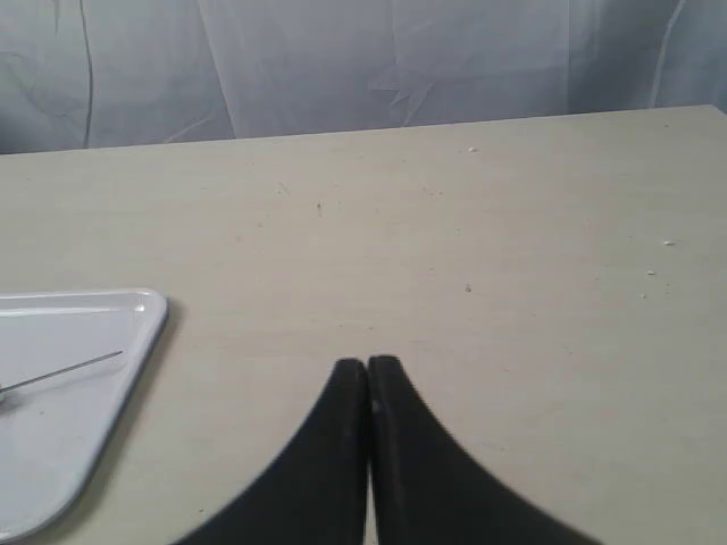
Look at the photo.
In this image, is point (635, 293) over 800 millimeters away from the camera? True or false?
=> False
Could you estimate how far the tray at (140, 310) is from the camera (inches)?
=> 16.6 inches
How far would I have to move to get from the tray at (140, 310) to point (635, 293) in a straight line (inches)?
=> 14.1 inches
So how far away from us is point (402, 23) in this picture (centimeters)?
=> 71.8 centimeters
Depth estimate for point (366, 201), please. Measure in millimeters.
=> 532 millimeters
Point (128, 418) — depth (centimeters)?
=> 34.2 centimeters
